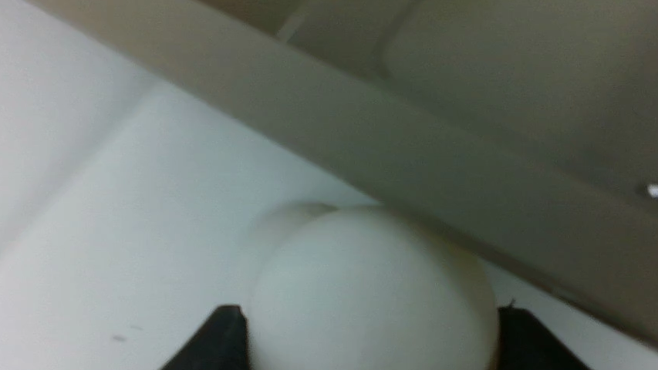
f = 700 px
The estimated depth of the ball at column 361, row 271 from the camera is 9.9 cm.
The estimated depth of point column 444, row 190 from the camera is 9.3 cm.
The estimated depth of point column 428, row 45 from the camera is 22.1 cm.
The estimated depth of point column 194, row 156 from the camera is 23.4 cm.
The estimated depth of point column 298, row 122 from the camera is 10.3 cm.
The estimated depth of point column 316, row 351 from the camera is 9.8 cm.
